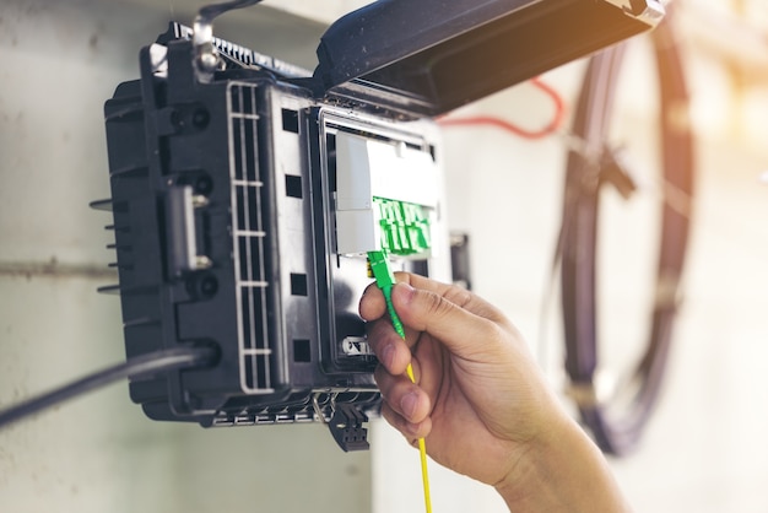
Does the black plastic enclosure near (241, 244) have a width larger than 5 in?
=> yes
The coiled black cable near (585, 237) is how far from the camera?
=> roughly 52.4 in
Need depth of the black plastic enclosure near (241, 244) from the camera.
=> roughly 30.3 in
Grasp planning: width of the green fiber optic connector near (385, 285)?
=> roughly 0.4 in
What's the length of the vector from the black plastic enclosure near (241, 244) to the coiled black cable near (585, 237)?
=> roughly 24.2 in
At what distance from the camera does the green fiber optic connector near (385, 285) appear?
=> roughly 32.9 in
